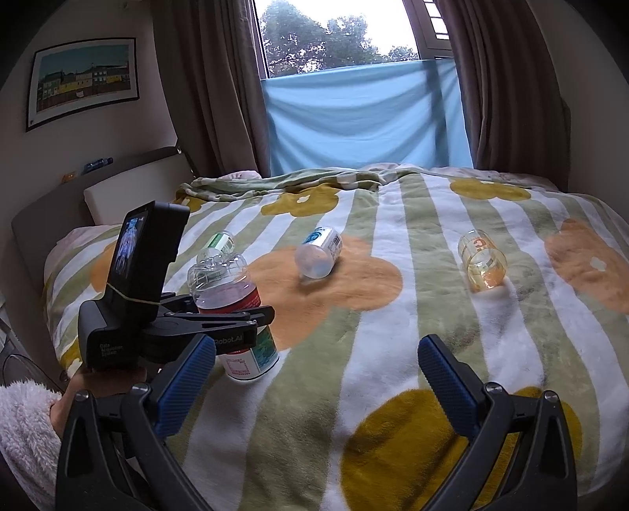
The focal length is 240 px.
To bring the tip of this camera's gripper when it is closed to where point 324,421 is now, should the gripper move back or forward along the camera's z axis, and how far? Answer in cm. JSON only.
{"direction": "forward", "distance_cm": 4.4}

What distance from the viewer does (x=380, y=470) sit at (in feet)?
0.427

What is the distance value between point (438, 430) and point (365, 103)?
129.7 cm

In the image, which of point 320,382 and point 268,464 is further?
point 320,382

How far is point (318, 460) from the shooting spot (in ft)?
0.485

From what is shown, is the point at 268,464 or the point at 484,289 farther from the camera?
the point at 484,289

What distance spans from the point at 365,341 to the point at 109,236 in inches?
33.40

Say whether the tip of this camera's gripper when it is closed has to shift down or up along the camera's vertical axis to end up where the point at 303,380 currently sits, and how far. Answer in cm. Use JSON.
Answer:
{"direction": "down", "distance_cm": 7.0}

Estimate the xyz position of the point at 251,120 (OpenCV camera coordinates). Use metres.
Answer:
(-0.322, -0.762, 1.046)

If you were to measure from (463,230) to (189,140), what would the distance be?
1.430m

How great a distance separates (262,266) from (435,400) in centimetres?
36.3

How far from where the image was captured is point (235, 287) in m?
0.201

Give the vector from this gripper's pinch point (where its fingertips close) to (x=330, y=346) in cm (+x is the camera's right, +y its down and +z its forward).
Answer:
(1.6, 4.6, 11.8)

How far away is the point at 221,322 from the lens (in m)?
0.159

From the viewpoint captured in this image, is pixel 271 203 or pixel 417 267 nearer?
pixel 417 267

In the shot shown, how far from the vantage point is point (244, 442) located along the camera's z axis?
16.6 cm

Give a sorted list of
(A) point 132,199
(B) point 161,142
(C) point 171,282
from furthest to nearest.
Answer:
(B) point 161,142 → (A) point 132,199 → (C) point 171,282

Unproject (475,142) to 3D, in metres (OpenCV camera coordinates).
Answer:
(0.736, -0.579, 0.813)

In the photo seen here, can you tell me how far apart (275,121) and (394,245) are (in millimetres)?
1137

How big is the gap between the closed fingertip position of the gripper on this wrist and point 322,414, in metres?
0.099

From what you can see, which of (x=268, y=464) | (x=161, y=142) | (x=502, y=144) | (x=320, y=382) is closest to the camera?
(x=268, y=464)

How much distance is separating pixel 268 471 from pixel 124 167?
1.326 metres

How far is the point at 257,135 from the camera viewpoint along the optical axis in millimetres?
1102

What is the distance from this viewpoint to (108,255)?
51.8 cm

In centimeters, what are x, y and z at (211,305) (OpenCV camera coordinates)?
(-8.9, 3.2, 19.5)

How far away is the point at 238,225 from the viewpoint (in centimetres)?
65.6

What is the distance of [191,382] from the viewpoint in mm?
85
